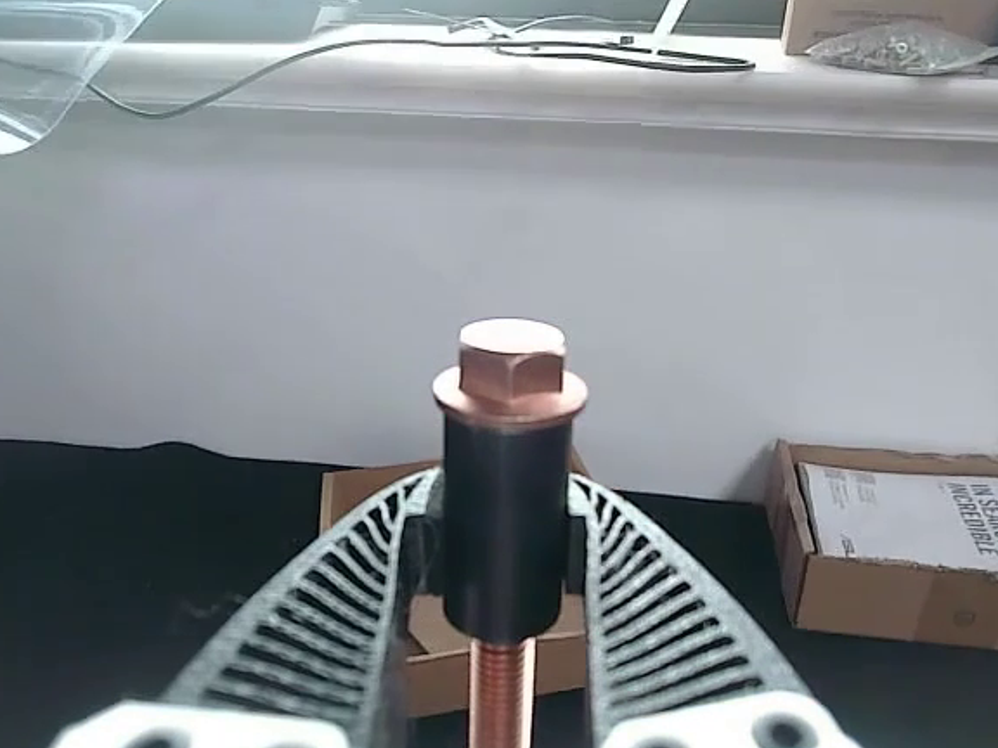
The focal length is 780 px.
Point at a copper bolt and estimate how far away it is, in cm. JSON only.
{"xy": [501, 670], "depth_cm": 13.0}
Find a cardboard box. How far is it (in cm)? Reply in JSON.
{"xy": [851, 596], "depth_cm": 39.7}
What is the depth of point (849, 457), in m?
0.48
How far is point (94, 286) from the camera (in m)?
0.49
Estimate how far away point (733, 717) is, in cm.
7.9
